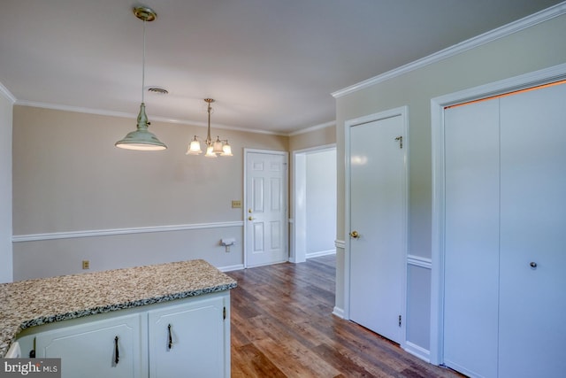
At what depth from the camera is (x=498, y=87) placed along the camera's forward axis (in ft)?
6.64

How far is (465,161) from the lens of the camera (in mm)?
2252

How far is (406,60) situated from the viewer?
2.47 meters

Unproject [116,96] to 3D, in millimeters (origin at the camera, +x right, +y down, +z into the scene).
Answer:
(-1957, -1090, 3371)

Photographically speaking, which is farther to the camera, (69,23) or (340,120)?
(340,120)

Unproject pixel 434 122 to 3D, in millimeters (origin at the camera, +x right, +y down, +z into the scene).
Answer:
(1268, -554, 2400)

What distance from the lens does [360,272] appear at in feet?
9.97

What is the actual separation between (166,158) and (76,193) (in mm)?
1257

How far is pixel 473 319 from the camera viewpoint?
86.5 inches

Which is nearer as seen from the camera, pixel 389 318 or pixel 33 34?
pixel 33 34

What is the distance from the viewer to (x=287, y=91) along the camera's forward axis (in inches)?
128

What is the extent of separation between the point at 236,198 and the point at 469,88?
3.83m

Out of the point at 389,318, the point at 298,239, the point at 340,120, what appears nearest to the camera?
the point at 389,318

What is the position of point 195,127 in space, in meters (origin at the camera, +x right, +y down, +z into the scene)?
(-1.44, -1.02, 4.75)

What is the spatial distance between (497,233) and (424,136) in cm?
93

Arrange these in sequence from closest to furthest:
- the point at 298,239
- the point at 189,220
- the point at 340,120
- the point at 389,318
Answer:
the point at 389,318, the point at 340,120, the point at 189,220, the point at 298,239

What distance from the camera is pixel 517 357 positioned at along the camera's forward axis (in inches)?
77.9

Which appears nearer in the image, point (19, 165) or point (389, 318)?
point (389, 318)

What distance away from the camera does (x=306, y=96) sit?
11.1 ft

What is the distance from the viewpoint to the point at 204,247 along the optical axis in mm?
4789

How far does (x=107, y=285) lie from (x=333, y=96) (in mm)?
2848

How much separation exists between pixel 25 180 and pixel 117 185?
0.99 meters

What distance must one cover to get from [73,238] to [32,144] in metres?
1.29
